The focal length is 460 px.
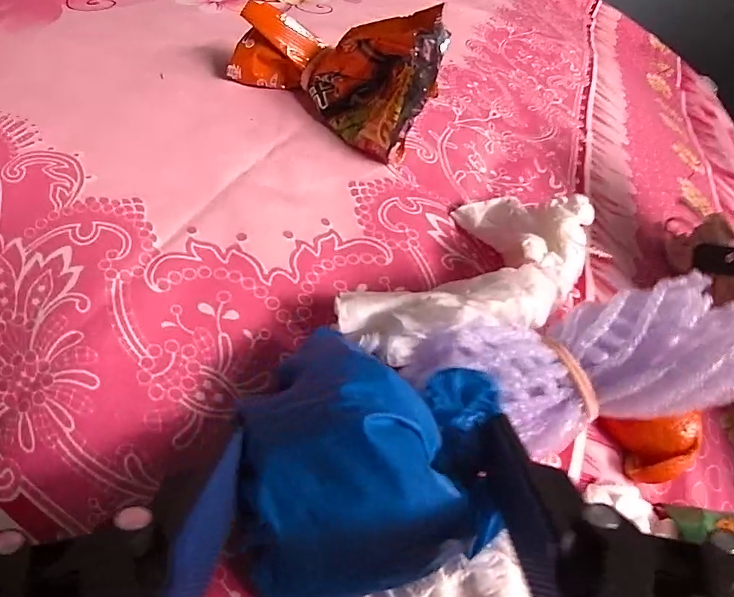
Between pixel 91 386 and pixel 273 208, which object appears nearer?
pixel 91 386

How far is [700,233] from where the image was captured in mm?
255

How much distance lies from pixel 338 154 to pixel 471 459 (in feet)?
0.543

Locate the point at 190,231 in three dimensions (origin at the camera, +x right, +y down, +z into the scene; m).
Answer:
(-0.069, -0.026, 0.168)

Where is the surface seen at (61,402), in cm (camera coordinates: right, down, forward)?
(-9.3, 3.1, 11.3)

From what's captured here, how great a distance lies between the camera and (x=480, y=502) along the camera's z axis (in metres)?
0.100

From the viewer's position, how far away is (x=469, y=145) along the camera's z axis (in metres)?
0.269

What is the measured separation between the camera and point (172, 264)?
15.7 centimetres

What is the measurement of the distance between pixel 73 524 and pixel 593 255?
276mm

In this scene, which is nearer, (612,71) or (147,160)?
(147,160)

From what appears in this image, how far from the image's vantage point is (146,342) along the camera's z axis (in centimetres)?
13.7

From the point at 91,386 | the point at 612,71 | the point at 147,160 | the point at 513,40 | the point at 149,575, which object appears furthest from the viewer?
the point at 612,71

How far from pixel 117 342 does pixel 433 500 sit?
10.8cm

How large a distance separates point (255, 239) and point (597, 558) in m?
0.156

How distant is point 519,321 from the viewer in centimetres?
13.9

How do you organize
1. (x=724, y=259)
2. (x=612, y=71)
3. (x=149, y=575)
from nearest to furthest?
(x=149, y=575) → (x=724, y=259) → (x=612, y=71)

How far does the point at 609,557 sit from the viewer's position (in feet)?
0.196

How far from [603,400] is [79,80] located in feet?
0.981

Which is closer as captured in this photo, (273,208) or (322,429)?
(322,429)

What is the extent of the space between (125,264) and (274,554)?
0.369 feet

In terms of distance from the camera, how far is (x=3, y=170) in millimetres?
152

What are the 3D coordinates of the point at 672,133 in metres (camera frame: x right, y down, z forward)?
(0.377, -0.207, 0.446)

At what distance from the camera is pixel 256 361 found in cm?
14.7
